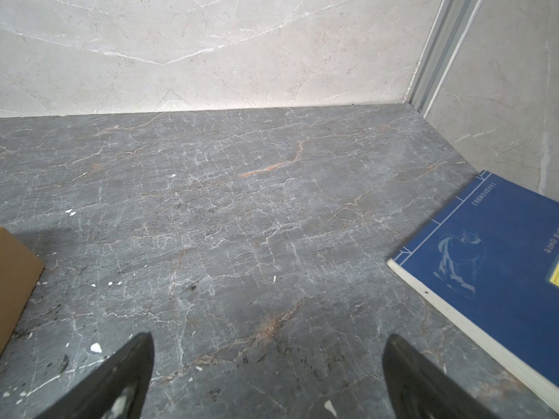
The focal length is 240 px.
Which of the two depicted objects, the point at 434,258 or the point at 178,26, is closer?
the point at 434,258

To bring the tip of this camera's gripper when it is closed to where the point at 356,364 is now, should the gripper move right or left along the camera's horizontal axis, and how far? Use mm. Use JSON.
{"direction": "right", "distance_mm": 57}

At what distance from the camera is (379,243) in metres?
0.226

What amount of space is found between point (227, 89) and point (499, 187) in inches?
15.67

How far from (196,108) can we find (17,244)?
325mm

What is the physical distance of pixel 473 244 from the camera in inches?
8.44

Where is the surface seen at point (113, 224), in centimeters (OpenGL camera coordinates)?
(-16.8, -1.4, -23.0)

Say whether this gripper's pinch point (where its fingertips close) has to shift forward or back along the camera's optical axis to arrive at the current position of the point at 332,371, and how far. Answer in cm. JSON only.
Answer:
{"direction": "forward", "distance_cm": 6.3}

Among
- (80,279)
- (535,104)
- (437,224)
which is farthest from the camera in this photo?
(535,104)

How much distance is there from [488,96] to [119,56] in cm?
54.4

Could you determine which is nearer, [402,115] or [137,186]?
[137,186]

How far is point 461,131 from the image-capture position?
0.382 meters

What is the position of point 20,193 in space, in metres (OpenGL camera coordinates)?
(-0.296, 0.017, -0.254)

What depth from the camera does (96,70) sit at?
0.366 m

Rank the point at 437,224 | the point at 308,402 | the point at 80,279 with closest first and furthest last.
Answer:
the point at 308,402, the point at 80,279, the point at 437,224

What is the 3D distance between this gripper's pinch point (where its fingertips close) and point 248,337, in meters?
0.084

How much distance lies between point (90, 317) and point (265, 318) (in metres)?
0.132

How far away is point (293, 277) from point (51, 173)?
0.317 m

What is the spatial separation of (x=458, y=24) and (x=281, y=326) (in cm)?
46.6

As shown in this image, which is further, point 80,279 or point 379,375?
point 80,279

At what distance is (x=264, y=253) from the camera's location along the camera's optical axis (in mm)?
214

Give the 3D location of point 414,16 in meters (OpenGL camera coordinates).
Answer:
(0.206, 0.277, -0.372)

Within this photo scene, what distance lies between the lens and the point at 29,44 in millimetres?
335

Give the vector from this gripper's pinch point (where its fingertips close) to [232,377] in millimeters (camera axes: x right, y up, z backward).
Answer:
(-25, -52, -58)

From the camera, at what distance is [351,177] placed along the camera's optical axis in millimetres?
287

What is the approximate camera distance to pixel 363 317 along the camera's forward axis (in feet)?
0.591

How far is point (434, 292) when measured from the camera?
0.184 m
